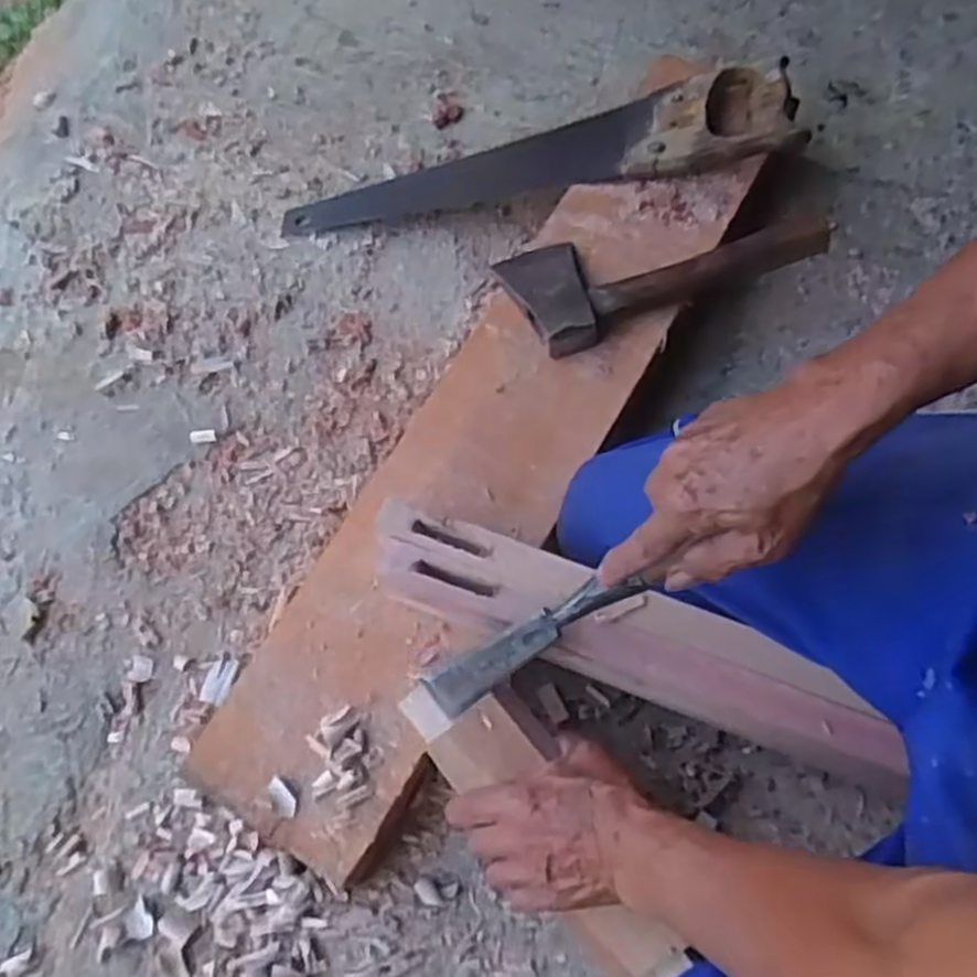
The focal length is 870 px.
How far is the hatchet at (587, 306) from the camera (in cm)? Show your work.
Edge pixels: (535, 330), (824, 217)
Actual size ≈ 28.3 cm
Size in pixels = √((824 - 535)² + (330 - 217)²) = 310 px
Distance = focal length × actual size / size in pixels = 870 × 28.3 / 310 = 79.4 cm
